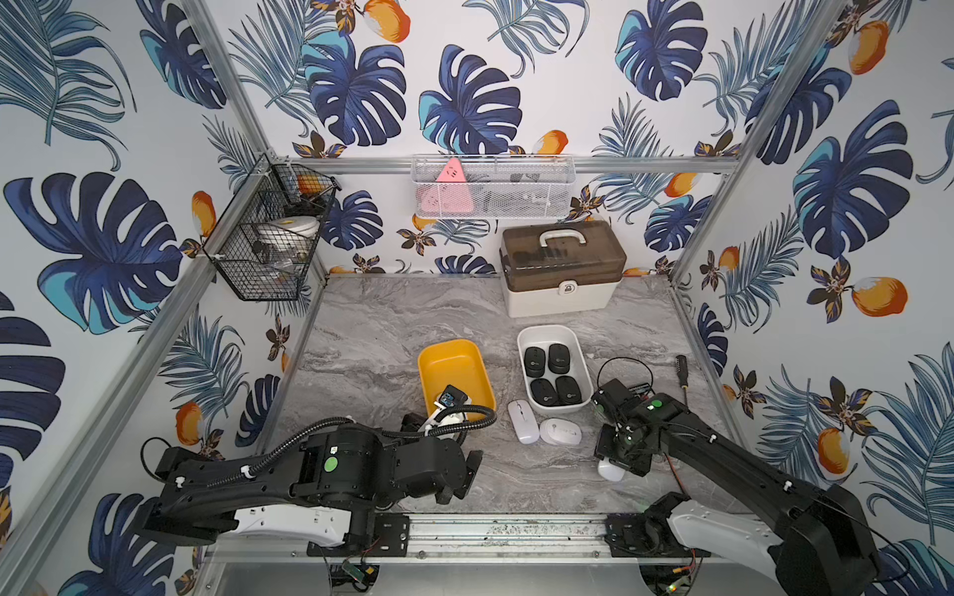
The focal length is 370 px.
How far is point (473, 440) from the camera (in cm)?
89.4
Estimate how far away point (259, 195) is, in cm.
86.2
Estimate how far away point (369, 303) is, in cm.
116.4
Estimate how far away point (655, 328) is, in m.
1.103
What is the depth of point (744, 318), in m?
0.949
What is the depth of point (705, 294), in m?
1.110
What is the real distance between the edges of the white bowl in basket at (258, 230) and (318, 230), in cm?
11.9
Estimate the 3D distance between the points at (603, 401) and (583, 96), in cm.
67.5
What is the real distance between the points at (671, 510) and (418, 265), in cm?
95.3
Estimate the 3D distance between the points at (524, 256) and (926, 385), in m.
0.748
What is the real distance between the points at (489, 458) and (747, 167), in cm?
95.9
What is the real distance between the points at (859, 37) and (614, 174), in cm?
47.3
